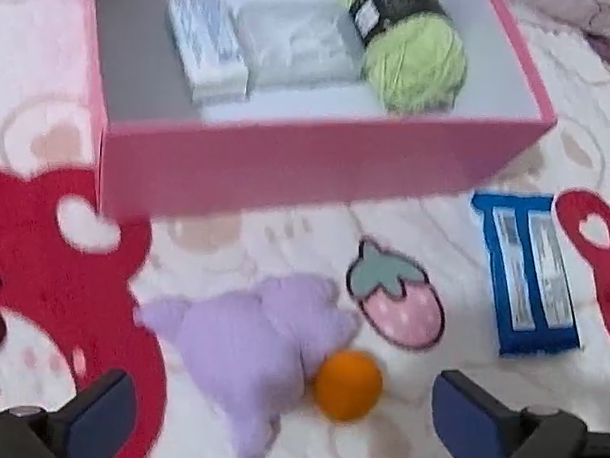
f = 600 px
Which is nearer the right edge of the frame, the orange ball @ (348,383) or the white packet @ (210,47)? the orange ball
Swinging the camera right or left: which one points it more away from the blue packet @ (528,275)? left
Pulling the white packet @ (210,47) toward the side edge of the photo it's closest to: right or left? left
If the image is given a quarter turn counterclockwise, would the blue packet @ (528,275) end up below or above the purple plush @ (249,347)? above
If the arms must not cross, with one working from the image's left and the other from its right, which object goes to the left arm, the orange ball @ (348,383) or the purple plush @ (249,347)? the purple plush
